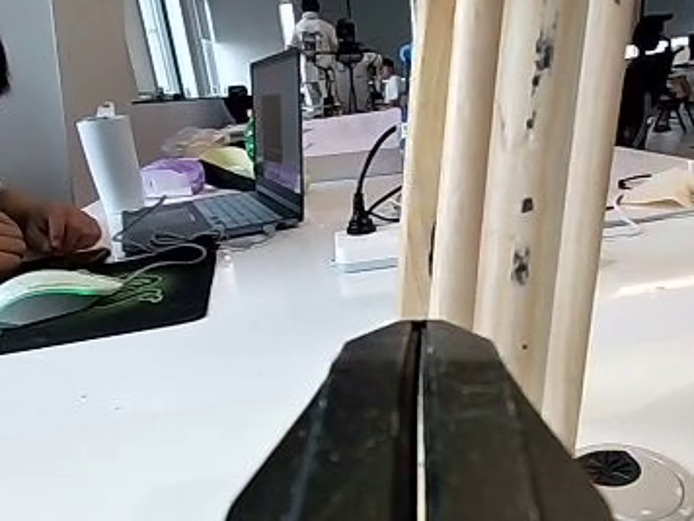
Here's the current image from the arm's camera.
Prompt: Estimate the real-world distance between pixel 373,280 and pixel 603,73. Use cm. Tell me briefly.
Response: Straight line: 46.6 centimetres.

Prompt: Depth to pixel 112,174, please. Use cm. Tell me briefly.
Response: 113.0 centimetres, roughly.

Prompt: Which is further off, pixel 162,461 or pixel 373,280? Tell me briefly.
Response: Pixel 373,280 is more distant.

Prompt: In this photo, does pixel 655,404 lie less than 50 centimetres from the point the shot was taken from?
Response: yes

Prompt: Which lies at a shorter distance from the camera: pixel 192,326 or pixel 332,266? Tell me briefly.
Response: Pixel 192,326 is nearer the lens.

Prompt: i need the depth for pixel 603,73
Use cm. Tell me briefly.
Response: I'd estimate 12.1 centimetres.

